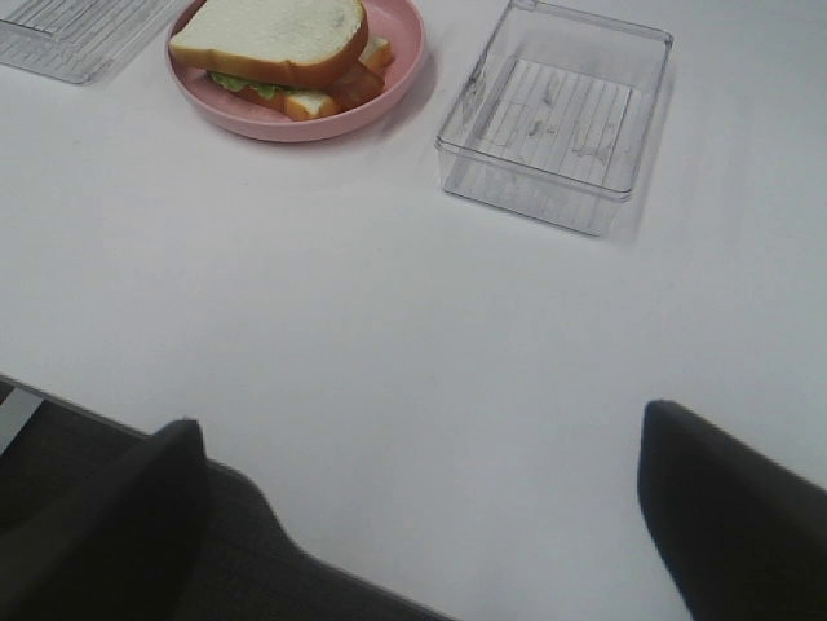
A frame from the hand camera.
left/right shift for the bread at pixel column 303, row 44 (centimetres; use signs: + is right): -7.2
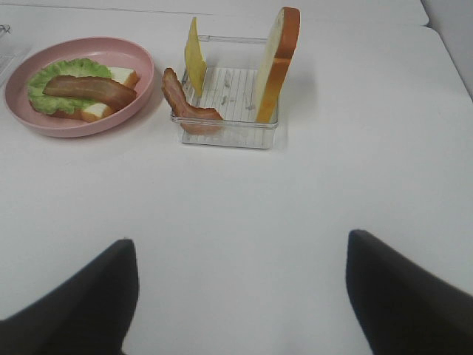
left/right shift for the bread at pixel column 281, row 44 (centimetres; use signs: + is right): +5.8
